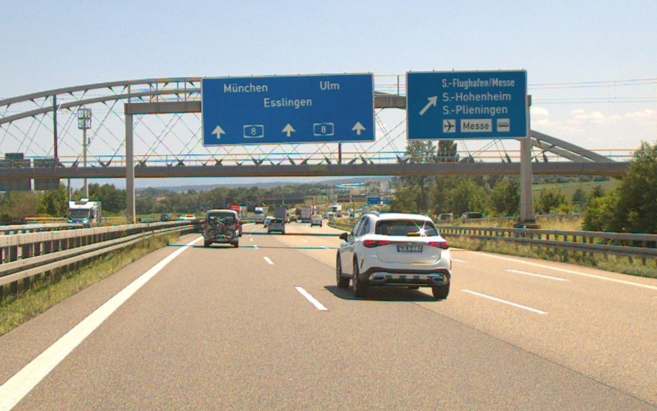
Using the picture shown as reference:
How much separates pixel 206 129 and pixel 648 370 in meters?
46.2

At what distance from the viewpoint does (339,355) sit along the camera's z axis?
12245 millimetres

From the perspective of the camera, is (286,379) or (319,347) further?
(319,347)

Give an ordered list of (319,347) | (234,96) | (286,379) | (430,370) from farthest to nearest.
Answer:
(234,96)
(319,347)
(430,370)
(286,379)

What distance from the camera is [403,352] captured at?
1268 cm

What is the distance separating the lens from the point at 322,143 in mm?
57044

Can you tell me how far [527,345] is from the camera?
1379 centimetres

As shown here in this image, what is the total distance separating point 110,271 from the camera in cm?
2881

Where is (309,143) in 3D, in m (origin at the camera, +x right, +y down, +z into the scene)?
(-1.05, -3.18, 56.97)

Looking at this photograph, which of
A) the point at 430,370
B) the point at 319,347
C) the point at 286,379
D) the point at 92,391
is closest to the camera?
the point at 92,391

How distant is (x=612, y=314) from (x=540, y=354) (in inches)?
242

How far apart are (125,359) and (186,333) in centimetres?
266

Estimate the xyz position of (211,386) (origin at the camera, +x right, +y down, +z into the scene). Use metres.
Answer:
(-1.09, 1.61, 9.83)

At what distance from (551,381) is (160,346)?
474cm

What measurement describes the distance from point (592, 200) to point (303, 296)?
32041mm

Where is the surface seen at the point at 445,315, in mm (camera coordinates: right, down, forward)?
(1935, 1756, 17860)

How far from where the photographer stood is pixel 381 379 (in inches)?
416

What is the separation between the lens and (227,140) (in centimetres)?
5657

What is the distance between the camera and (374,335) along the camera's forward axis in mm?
14542

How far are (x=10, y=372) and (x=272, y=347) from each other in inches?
138

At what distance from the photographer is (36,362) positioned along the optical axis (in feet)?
36.6

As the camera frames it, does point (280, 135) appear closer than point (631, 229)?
No
